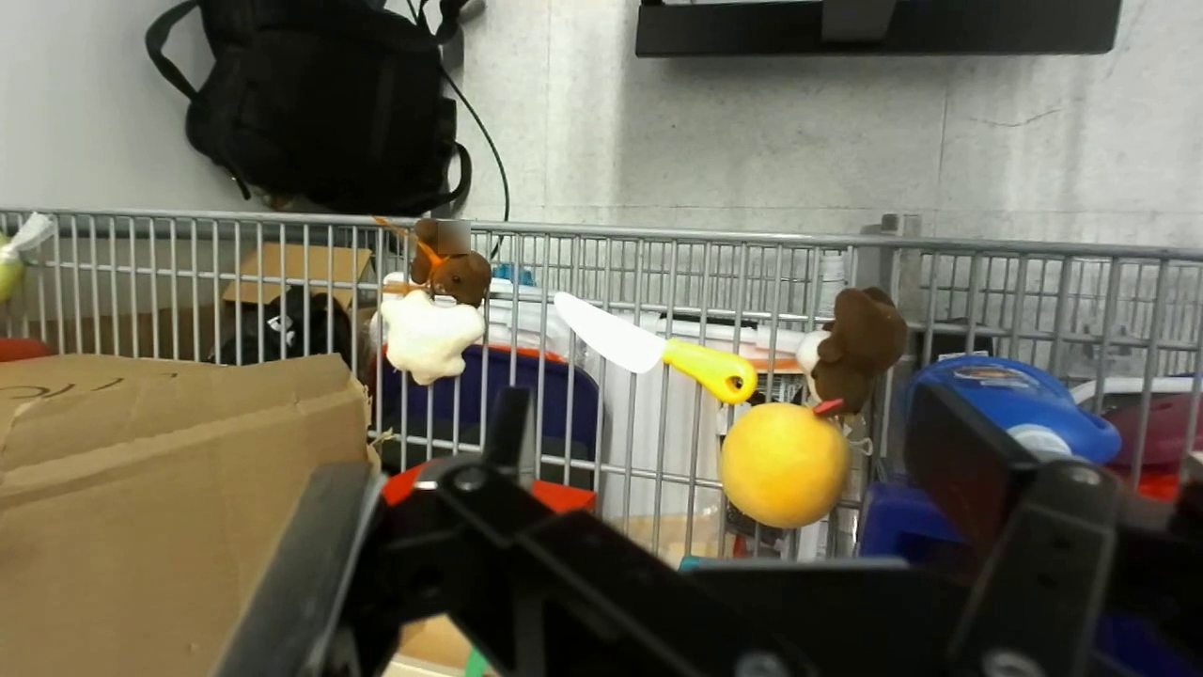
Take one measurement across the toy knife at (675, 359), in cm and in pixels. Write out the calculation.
Real span: about 12.3 cm
Endpoints: (563, 319), (755, 389)
Span in pixels = sqrt((755 - 563)^2 + (389 - 319)^2) = 204 px
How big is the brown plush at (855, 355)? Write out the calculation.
Real span: about 6.0 cm
Endpoints: (836, 399), (884, 293)
Span in pixels = sqrt((884 - 836)^2 + (399 - 293)^2) = 116 px
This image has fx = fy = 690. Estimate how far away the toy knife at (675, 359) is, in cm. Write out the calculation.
Depth = focal length * real span / span in pixels = 690 * 12.3 / 204 = 41.6 cm
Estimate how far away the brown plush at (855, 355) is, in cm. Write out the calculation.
Depth = focal length * real span / span in pixels = 690 * 6.0 / 116 = 35.7 cm
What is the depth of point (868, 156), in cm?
103.5
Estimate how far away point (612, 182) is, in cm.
114.2
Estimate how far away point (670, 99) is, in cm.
110.4
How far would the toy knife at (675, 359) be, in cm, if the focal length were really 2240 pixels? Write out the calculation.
Depth = focal length * real span / span in pixels = 2240 * 12.3 / 204 = 135.1 cm
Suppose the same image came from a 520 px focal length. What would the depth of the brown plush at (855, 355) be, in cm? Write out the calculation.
Depth = focal length * real span / span in pixels = 520 * 6.0 / 116 = 26.9 cm
